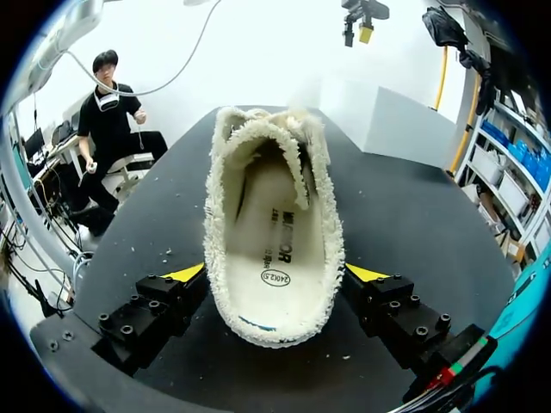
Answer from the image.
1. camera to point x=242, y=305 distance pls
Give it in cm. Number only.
8.2
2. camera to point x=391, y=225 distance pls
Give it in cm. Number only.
17.9
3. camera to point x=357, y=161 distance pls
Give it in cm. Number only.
29.3
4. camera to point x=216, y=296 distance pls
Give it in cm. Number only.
7.7
